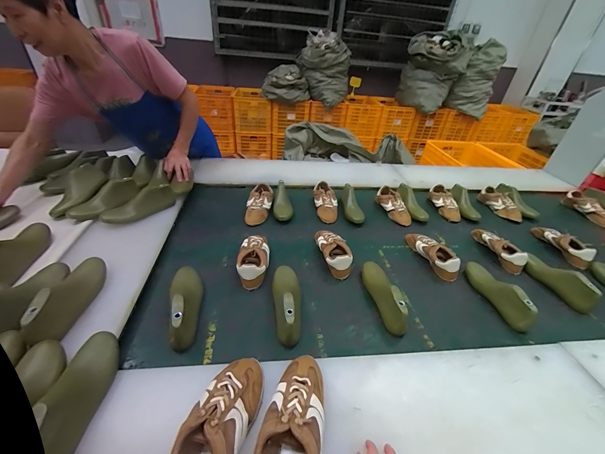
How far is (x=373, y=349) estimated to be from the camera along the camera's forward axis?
65.2 cm

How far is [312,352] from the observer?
24.91 inches

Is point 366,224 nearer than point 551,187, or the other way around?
point 366,224

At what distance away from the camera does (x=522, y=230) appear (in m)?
1.16

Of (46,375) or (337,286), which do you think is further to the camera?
(337,286)

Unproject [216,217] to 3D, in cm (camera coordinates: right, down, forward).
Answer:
(-32.0, -3.5, 102.1)

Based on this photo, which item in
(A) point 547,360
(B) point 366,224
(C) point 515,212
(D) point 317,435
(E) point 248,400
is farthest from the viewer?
(C) point 515,212

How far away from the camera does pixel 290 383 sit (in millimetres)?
486

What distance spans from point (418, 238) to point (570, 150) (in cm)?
126.5

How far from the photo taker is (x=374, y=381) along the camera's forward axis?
541mm

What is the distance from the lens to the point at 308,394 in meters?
0.48

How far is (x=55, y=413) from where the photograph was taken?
0.40 meters

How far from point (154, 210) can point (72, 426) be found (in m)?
0.65

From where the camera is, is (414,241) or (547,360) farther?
(414,241)

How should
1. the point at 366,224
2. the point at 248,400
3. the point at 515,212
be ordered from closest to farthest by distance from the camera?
the point at 248,400 → the point at 366,224 → the point at 515,212

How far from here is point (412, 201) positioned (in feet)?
3.79

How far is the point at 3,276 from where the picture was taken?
24.90 inches

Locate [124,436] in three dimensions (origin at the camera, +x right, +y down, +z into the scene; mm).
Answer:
(-283, 333, 435)

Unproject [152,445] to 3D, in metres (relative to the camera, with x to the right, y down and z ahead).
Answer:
(-0.237, 0.345, 0.432)

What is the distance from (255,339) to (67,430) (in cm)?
33.6

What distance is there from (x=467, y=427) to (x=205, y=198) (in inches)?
42.23

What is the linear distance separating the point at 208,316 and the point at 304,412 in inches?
13.96

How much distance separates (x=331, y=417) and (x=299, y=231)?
622 mm
